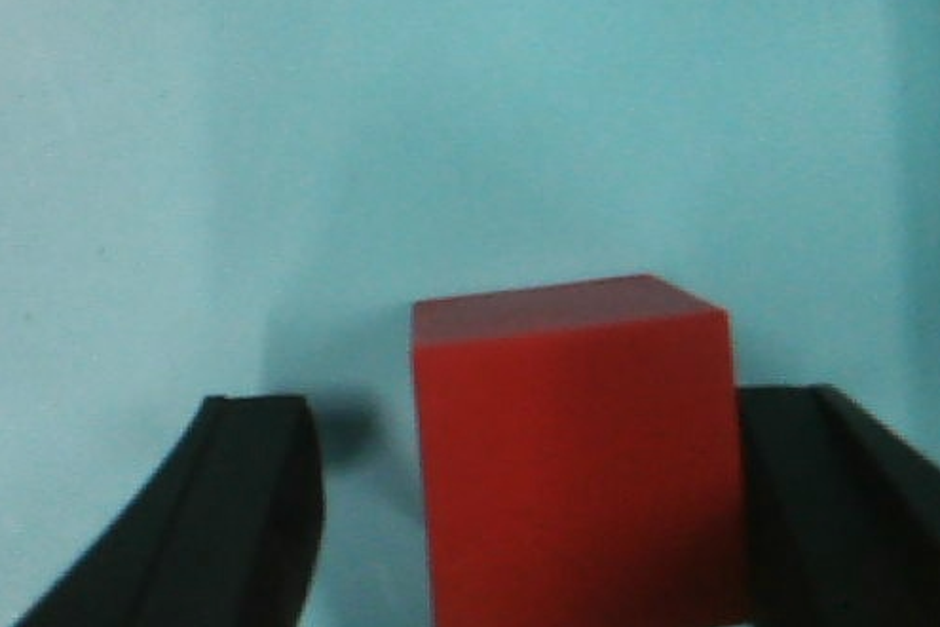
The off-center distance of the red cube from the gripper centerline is 7 mm to the right.
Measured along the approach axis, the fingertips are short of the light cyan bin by 33 mm.
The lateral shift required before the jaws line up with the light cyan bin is 31 mm to the left.
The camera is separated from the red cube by 103 mm.
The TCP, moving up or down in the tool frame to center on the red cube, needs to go 13 mm up.
